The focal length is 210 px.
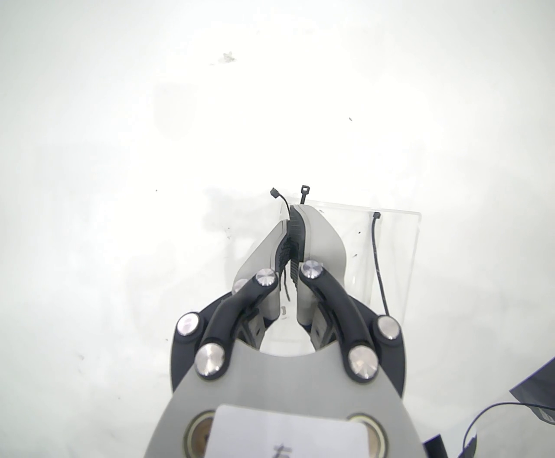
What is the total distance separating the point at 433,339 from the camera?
0.187 metres

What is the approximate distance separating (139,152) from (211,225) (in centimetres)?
8.1

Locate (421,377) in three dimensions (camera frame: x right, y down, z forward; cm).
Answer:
(12.9, 15.0, 19.0)

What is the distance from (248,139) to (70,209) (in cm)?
15.8

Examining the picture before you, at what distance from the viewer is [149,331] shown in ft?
0.553

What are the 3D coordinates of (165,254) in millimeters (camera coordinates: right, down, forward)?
(-97, 29, 165)

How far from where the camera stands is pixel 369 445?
0.043 meters

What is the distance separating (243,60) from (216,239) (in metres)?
0.141

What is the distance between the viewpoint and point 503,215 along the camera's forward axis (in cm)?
18.2

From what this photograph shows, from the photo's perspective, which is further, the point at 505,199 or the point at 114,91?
the point at 505,199

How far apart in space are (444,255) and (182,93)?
0.840ft

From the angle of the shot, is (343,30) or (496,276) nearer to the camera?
(343,30)

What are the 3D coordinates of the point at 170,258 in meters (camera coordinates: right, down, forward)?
(-0.093, 0.032, 0.165)

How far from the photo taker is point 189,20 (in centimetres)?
15.0

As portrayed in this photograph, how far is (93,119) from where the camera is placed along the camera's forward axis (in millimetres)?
151

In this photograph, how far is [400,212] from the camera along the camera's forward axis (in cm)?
17.5

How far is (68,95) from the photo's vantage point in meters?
0.148

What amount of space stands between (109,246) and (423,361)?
295mm

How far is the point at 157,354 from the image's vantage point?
0.559 feet
